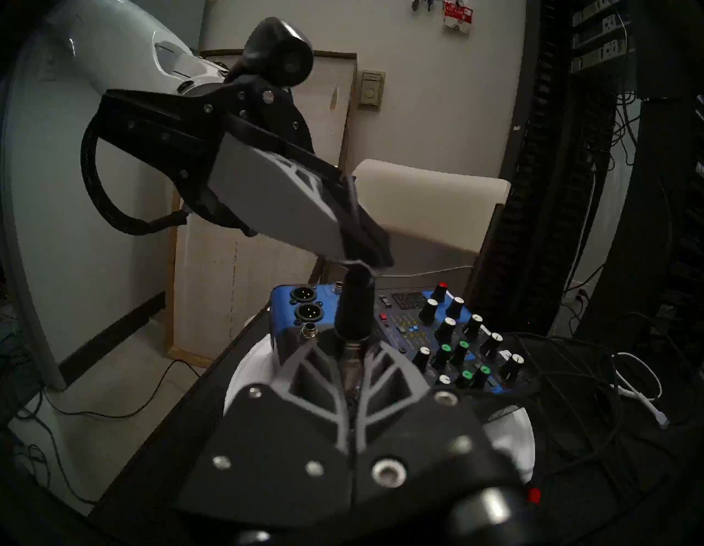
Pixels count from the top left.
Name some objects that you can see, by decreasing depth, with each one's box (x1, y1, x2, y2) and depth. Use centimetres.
wood framed board: [166, 50, 357, 367]; 101.8 cm
beige wall switch: [359, 71, 385, 107]; 92.2 cm
red tag: [444, 0, 473, 23]; 77.4 cm
white chair: [353, 160, 510, 294]; 76.0 cm
blue audio mixer: [270, 283, 538, 395]; 23.0 cm

